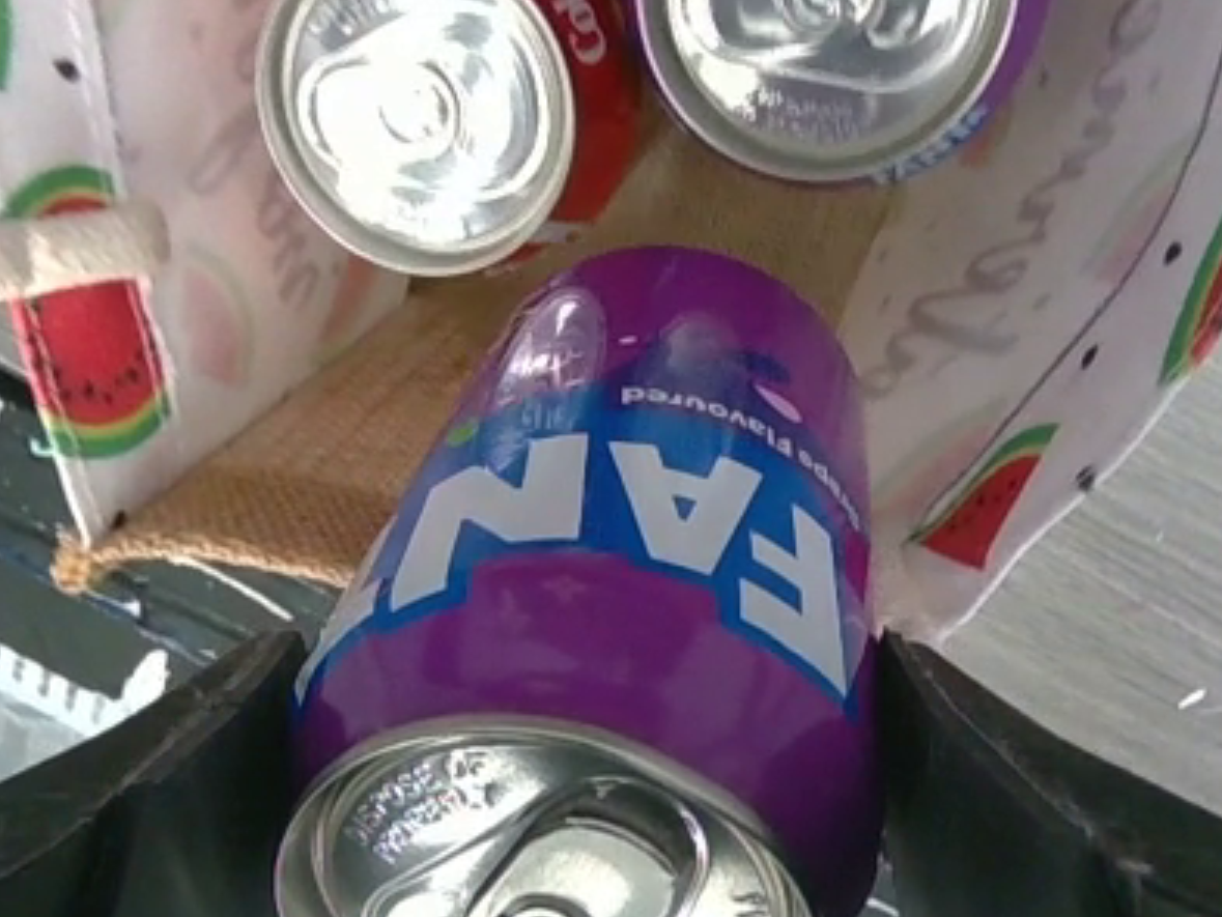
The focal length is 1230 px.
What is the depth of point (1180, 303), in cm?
16.6
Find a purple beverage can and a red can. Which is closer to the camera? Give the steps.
Purple beverage can: pixel (583, 837), depth ≈ 11.0 cm
Red can: pixel (446, 69), depth ≈ 19.1 cm
Comparison: 11.0 < 19.1
Answer: purple beverage can
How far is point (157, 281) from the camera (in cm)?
21.3
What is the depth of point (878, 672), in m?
0.142
